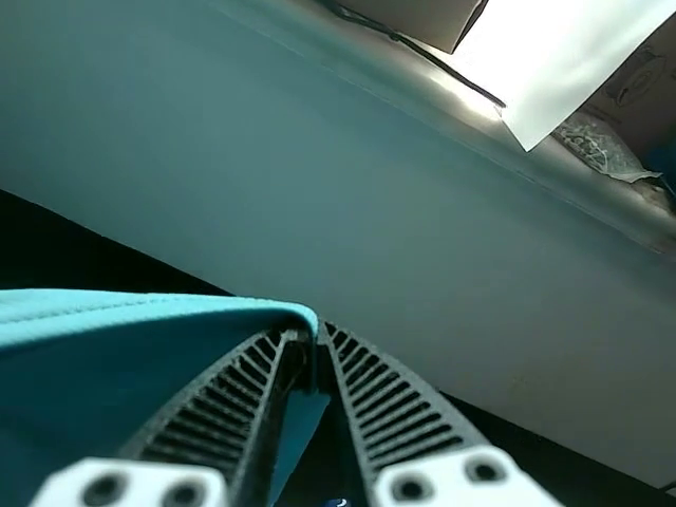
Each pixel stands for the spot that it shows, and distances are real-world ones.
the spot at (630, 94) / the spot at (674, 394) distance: 30.3 centimetres
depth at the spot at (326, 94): 36.3 centimetres
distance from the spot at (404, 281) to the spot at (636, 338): 22.1 centimetres
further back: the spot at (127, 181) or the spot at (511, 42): The spot at (127, 181)
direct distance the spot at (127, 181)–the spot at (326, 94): 20.9 centimetres
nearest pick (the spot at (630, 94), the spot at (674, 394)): The spot at (630, 94)
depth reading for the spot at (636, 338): 44.7 centimetres
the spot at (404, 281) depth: 45.6 centimetres
